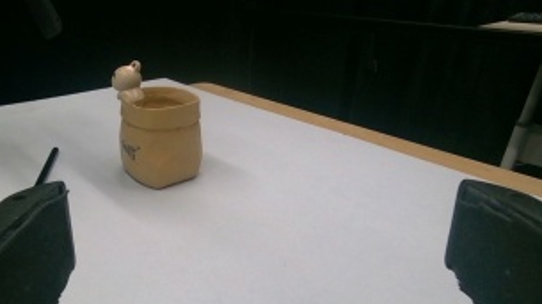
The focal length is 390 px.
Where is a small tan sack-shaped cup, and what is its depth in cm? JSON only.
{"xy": [159, 130], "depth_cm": 33.1}
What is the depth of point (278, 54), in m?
1.517
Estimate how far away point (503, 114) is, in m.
1.724
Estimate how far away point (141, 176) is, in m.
0.354
